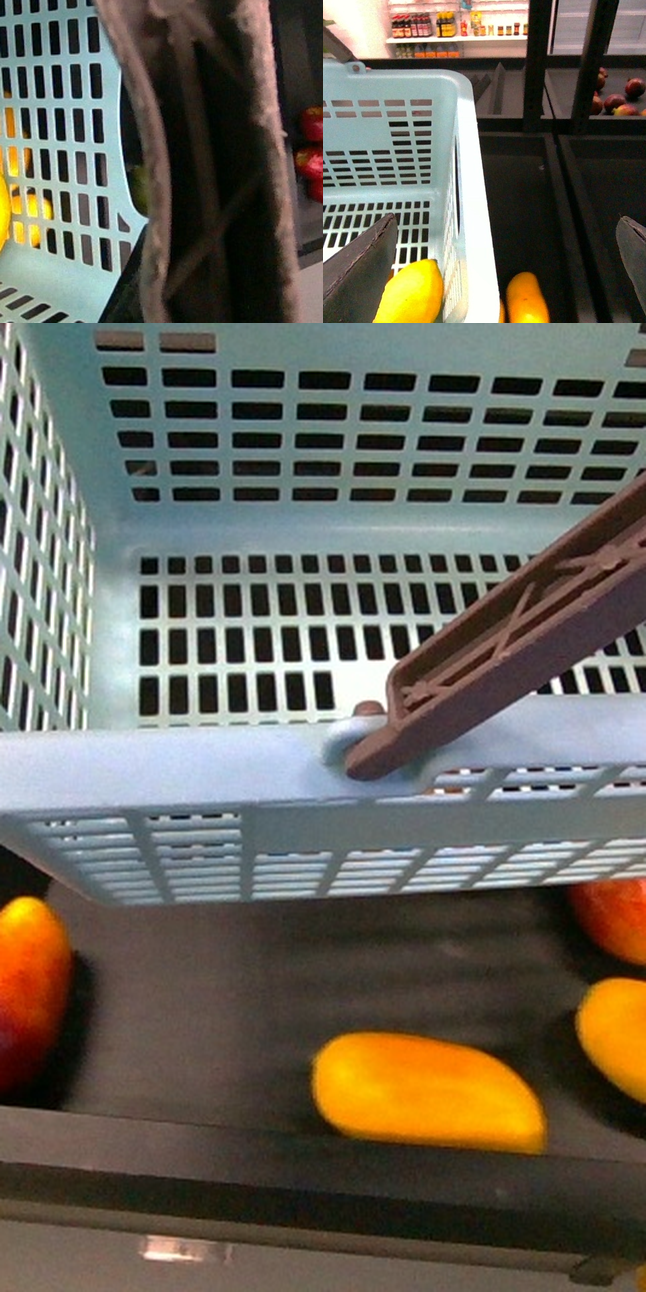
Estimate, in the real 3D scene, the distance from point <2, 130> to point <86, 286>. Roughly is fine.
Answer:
117 millimetres
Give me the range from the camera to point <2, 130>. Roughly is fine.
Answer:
320 millimetres
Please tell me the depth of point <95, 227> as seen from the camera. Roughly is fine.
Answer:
296 millimetres
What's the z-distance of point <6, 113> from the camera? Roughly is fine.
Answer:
315 millimetres
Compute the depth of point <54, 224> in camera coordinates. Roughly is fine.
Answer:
314 millimetres
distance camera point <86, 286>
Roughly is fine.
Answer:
303 millimetres
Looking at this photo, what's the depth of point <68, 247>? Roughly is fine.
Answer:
311 millimetres
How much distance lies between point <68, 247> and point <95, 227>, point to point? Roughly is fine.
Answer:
29 millimetres
